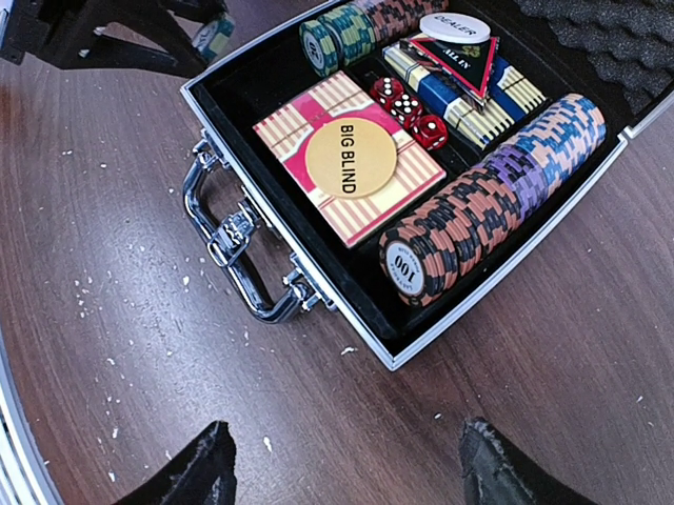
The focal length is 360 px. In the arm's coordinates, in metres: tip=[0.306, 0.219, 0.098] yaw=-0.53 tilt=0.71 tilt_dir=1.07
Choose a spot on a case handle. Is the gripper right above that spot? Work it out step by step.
Case handle: pixel (228, 239)
Where the gripper would land: (352, 403)
Error right in the picture ≈ -0.061 m
Error up in the picture ≈ 0.082 m
Picture right, in the arm's axes = (cos(yaw), sin(yaw)) = (cos(-0.53), sin(-0.53)) = (0.863, -0.506)
Picture up, in the arm's axes = (-sin(yaw), cos(yaw)) = (0.506, 0.863)
Move = error right * picture right + error up * picture up = -0.061 * (0.863, -0.506) + 0.082 * (0.506, 0.863) = (-0.011, 0.102) m
Target = tip + move = (0.306, 0.219) + (-0.011, 0.102) = (0.295, 0.321) m
Length of the move = sqrt((-0.011)^2 + 0.102^2) = 0.103 m
Lined up (within 0.02 m)? 0.103 >= 0.02, so no
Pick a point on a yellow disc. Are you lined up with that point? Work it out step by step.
Yellow disc: pixel (352, 153)
Where the gripper would land: (352, 403)
Error right in the picture ≈ 0.002 m
Error up in the picture ≈ 0.124 m
Picture right, in the arm's axes = (cos(yaw), sin(yaw)) = (cos(-0.53), sin(-0.53)) = (0.863, -0.506)
Picture up, in the arm's axes = (-sin(yaw), cos(yaw)) = (0.506, 0.863)
Move = error right * picture right + error up * picture up = 0.002 * (0.863, -0.506) + 0.124 * (0.506, 0.863) = (0.064, 0.106) m
Target = tip + move = (0.306, 0.219) + (0.064, 0.106) = (0.370, 0.325) m
Length of the move = sqrt(0.064^2 + 0.106^2) = 0.124 m
Lined up (within 0.02 m)? 0.124 >= 0.02, so no
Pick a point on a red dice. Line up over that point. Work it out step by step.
Red dice: pixel (429, 130)
Where the gripper would land: (352, 403)
Error right in the picture ≈ 0.048 m
Error up in the picture ≈ 0.148 m
Picture right, in the arm's axes = (cos(yaw), sin(yaw)) = (cos(-0.53), sin(-0.53)) = (0.863, -0.506)
Picture up, in the arm's axes = (-sin(yaw), cos(yaw)) = (0.506, 0.863)
Move = error right * picture right + error up * picture up = 0.048 * (0.863, -0.506) + 0.148 * (0.506, 0.863) = (0.116, 0.103) m
Target = tip + move = (0.306, 0.219) + (0.116, 0.103) = (0.422, 0.322) m
Length of the move = sqrt(0.116^2 + 0.103^2) = 0.155 m
Already lined up (within 0.02 m)? 0.155 >= 0.02, so no
